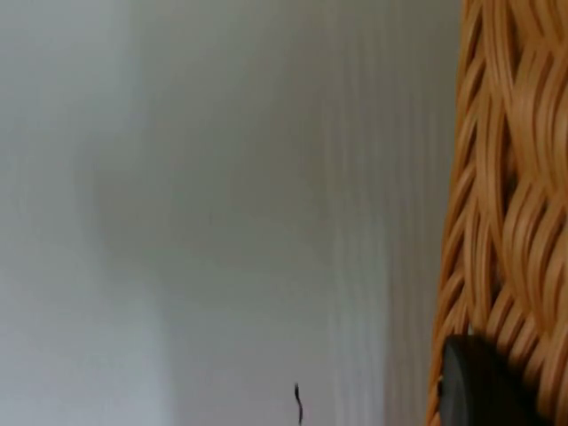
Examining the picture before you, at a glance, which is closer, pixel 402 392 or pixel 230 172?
pixel 230 172

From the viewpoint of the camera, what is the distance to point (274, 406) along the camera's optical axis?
0.178 m

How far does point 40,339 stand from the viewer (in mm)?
157

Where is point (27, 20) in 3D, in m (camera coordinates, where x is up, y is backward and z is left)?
(0.052, -0.141, 0.067)

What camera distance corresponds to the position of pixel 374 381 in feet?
0.600

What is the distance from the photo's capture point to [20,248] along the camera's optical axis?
15.1 centimetres

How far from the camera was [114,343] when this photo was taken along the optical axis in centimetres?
16.2

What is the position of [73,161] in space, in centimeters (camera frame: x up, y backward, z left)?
(1.7, -15.0, 5.9)

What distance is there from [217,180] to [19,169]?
0.173 feet

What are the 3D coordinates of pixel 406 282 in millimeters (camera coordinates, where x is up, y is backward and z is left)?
(-19, -177, -38)

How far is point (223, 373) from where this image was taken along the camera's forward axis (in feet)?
0.562

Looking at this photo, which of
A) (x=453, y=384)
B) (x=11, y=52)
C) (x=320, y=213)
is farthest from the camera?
(x=320, y=213)

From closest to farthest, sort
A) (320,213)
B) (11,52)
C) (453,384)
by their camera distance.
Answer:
(453,384)
(11,52)
(320,213)

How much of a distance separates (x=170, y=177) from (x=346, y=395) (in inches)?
3.63

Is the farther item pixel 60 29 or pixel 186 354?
pixel 186 354

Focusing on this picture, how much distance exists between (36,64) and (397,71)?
0.100 m

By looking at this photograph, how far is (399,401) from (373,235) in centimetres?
6.0

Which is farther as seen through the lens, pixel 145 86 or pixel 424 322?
pixel 424 322

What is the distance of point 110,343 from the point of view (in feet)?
0.529

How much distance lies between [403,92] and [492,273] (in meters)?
0.063

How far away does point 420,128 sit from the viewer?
16.7cm

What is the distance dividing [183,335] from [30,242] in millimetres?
51

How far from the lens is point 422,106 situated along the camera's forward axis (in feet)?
0.543
